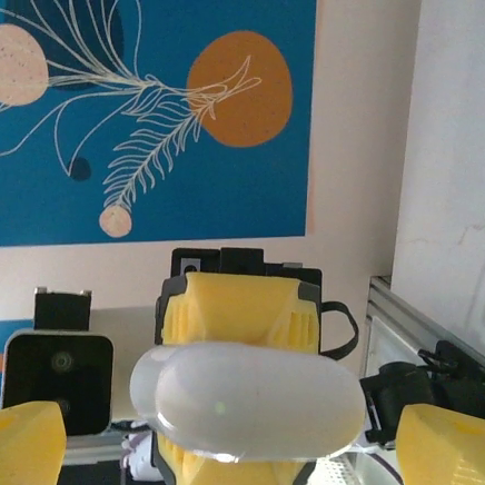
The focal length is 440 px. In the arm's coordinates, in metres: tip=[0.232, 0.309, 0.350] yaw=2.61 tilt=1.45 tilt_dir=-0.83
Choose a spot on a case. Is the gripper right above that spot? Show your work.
Case: at (249, 401)
Spot straight below the gripper: (231, 423)
Error right in the picture ≈ 0.005 m
Error up in the picture ≈ 0.008 m
Picture right, in the arm's axes = (cos(yaw), sin(yaw)) = (cos(2.61), sin(2.61)) = (-0.862, 0.507)
Picture up, in the arm's axes = (-sin(yaw), cos(yaw)) = (-0.507, -0.862)
Move = error right * picture right + error up * picture up = 0.005 * (-0.862, 0.507) + 0.008 * (-0.507, -0.862) = (-0.008, -0.004) m
Target = tip + move = (0.232, 0.309) + (-0.008, -0.004) = (0.224, 0.305) m
Distance to move = sqrt((-0.008)^2 + (-0.004)^2) = 0.009 m
Lined up (within 0.02 m)? 0.009 < 0.02, so yes
